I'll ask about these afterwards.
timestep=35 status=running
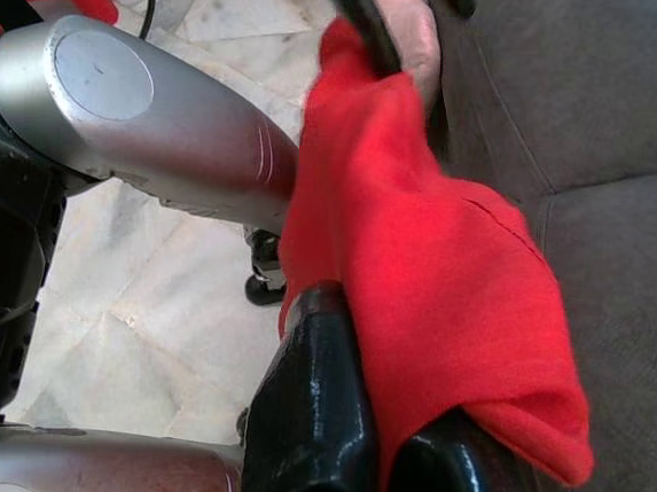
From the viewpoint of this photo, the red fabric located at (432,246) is 8 cm away.
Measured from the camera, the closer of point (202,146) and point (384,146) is point (384,146).
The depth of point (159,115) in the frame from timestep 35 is 25 cm.
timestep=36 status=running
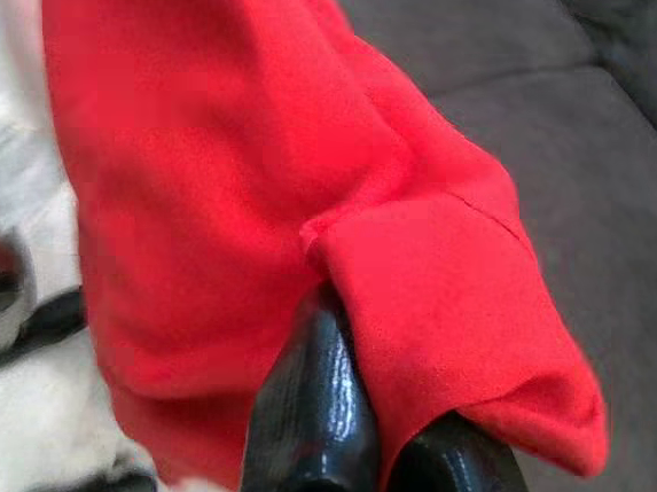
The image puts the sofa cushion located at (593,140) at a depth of 51 cm.
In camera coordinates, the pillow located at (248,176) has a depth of 11 cm.
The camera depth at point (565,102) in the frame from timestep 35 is 49 cm.
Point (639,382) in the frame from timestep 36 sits 40 cm from the camera.
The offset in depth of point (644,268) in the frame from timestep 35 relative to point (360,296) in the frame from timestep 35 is 34 cm.
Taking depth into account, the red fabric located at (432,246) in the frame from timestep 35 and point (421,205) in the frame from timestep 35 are 1 cm apart.
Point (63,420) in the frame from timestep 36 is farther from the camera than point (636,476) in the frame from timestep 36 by 33 cm.
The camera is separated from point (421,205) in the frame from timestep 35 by 8 cm.
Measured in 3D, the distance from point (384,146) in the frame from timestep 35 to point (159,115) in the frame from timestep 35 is 18 cm.
